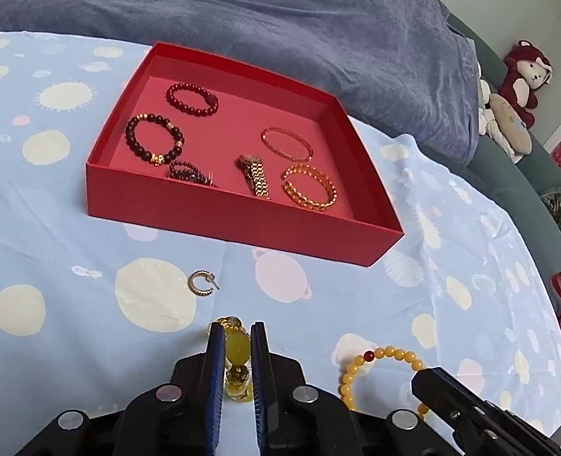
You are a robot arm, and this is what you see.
The real-world distance between the spot at <208, 368> and the spot at <314, 393> is approximately 3.1 cm.
As far as I can tell, the spot at <444, 96> is 118.2 cm from the camera.
distance from the spot at <199, 307> to the spot at <243, 6> is roughly 113.3 cm
